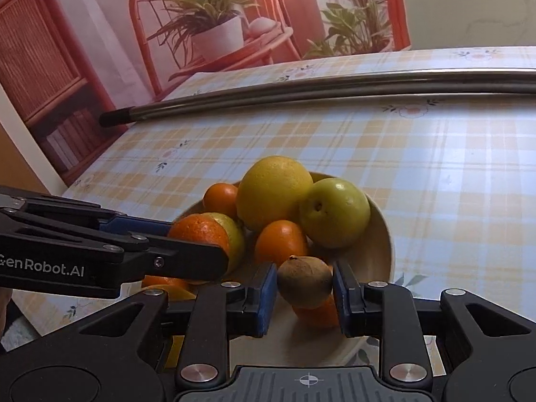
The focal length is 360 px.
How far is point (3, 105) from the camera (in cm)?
57.5
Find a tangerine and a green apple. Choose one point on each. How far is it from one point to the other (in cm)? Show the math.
Tangerine: pixel (282, 240), depth ≈ 22.6 cm
Green apple: pixel (335, 212), depth ≈ 22.0 cm
Gap across the image ≈ 3.8 cm
Depth gap = 22.6 − 22.0 = 0.6 cm
Distance = √(gap across the image² + depth gap²) = √(3.8² + 0.6²) = 3.8 cm
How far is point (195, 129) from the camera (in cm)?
49.3
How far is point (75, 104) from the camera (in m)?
0.678
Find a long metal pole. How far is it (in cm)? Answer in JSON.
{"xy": [486, 81], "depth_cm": 32.8}
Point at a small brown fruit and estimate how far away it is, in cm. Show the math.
Pixel: (303, 276)
Opposite edges: (303, 308), (305, 256)
Span in pixels = √((305 − 303)² + (308 − 256)²) = 52 px
Actual span ≈ 2.0 cm
Distance = focal length × actual span / span in pixels = 360 × 2.0 / 52 = 13.8 cm
